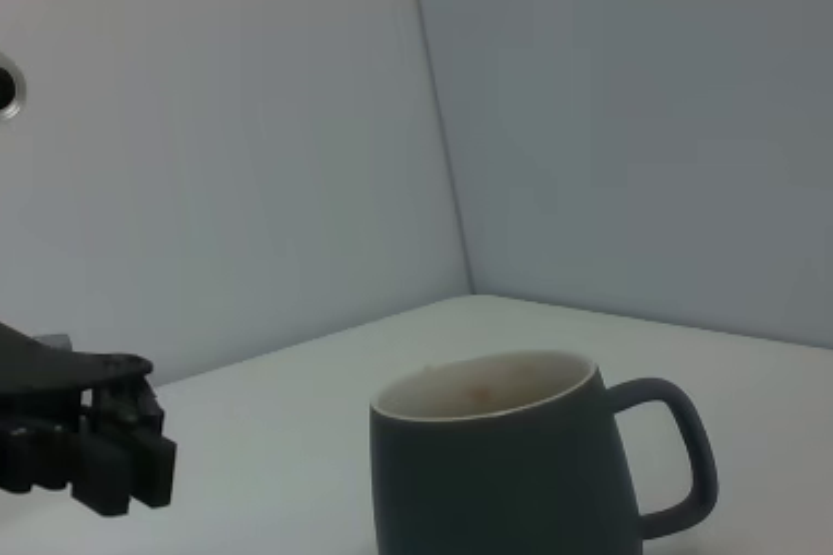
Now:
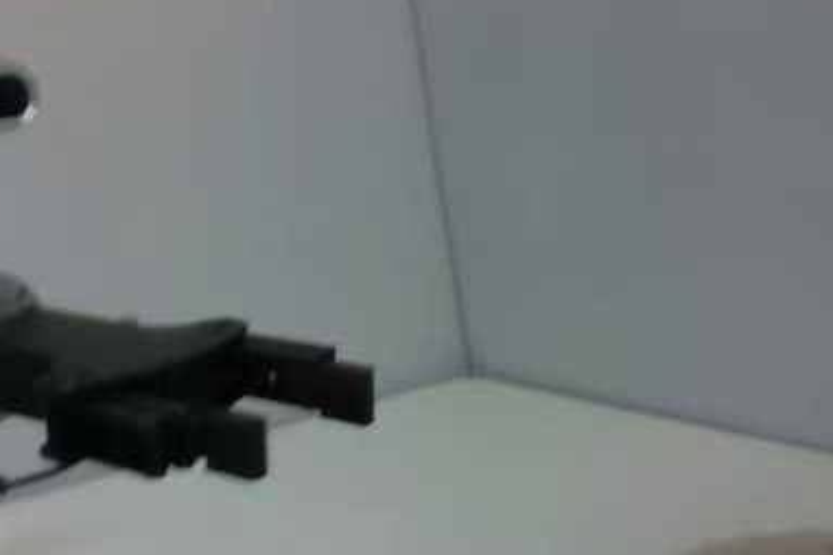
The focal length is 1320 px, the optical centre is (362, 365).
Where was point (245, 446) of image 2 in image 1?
moved
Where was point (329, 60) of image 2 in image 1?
out of view
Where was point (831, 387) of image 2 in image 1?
[831, 285]
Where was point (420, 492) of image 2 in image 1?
hidden
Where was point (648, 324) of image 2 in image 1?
[647, 232]
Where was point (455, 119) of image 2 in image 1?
[448, 33]
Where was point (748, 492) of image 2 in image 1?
[751, 391]
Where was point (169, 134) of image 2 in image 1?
[161, 57]
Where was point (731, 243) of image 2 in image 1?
[729, 146]
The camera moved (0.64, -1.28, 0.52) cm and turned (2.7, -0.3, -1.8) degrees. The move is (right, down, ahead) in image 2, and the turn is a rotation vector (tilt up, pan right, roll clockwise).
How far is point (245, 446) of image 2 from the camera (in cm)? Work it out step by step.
Match in image 1: it moved, so can't triangulate
Depth by eye: about 42.5 cm
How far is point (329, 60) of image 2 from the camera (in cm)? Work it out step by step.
Match in image 1: out of view, so can't triangulate
Depth by eye: about 95.2 cm
